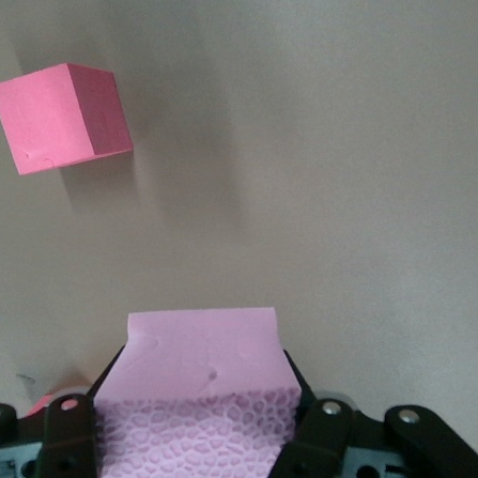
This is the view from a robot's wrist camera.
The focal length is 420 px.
Compared to 10 centimeters, is the deeper pink cube at (59, 116) wider?
A) No
B) Yes
Answer: A)
Depth estimate for the deeper pink cube at (59, 116), please.
A) 26.1 centimeters
B) 76.3 centimeters
C) 15.3 centimeters
D) 44.6 centimeters
Answer: A)
